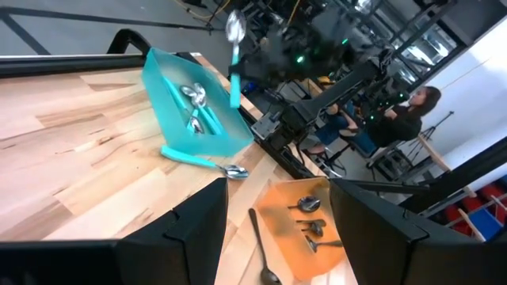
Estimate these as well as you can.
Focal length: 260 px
(1) pointing at the teal-and-white handle at (234, 76): required horizontal and vertical move
Solution: Left by 5.3 cm; up by 1.1 cm
(2) Compute the distance along the gripper's forward axis from the finger tips to the teal-and-white handle at (234, 76).
Solution: Approximately 41.1 cm
